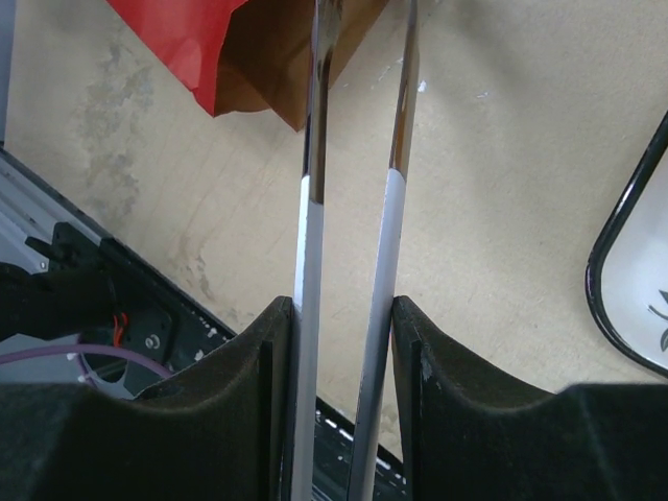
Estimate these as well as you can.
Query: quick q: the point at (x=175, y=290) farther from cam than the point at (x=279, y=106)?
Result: yes
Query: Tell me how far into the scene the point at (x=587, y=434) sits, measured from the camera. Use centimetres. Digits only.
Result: 3.3
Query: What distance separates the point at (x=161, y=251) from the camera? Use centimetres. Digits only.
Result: 41.7
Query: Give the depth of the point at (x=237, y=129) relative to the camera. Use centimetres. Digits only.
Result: 35.0
